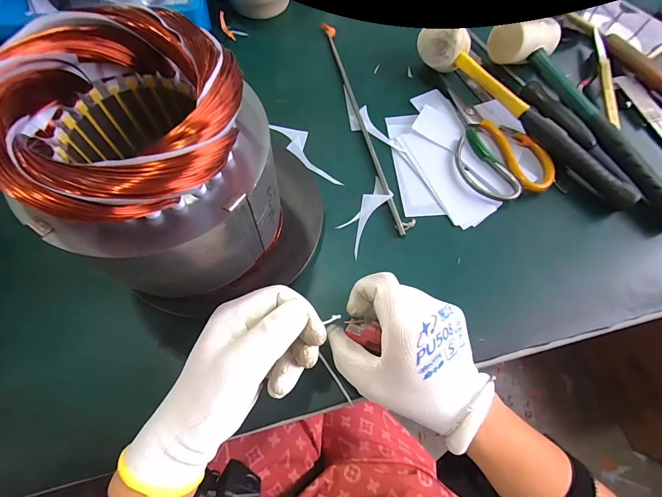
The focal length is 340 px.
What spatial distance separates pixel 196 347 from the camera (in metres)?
0.223

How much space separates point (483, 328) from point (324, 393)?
0.498 ft

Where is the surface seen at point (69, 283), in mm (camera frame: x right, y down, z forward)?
(-244, 33, 314)

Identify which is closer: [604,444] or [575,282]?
[575,282]

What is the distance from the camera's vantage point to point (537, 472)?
23.0 centimetres

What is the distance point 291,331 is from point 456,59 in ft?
1.175

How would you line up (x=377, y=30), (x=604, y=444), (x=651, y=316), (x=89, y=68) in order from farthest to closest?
(x=604, y=444) > (x=377, y=30) > (x=651, y=316) > (x=89, y=68)

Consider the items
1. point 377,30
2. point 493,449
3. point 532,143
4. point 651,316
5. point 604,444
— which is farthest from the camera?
point 604,444

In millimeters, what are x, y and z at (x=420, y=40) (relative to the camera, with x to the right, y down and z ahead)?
(101, -236, 383)

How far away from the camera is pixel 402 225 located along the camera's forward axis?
330 millimetres

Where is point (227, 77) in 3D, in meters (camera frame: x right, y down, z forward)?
(-0.055, -0.091, 0.179)

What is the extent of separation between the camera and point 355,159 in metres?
0.372

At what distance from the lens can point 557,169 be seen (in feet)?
1.174

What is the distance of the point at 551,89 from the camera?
15.34 inches

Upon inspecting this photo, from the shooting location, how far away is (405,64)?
0.429 meters

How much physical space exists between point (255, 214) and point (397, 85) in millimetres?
292

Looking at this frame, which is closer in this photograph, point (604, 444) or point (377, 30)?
point (377, 30)

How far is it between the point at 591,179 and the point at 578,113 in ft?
0.268

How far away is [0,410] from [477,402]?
36.5 centimetres

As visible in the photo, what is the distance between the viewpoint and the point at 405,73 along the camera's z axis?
16.73 inches

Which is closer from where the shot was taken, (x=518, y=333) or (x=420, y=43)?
(x=518, y=333)

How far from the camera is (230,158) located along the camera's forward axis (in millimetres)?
205

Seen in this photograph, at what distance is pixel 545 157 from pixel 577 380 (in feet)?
3.014
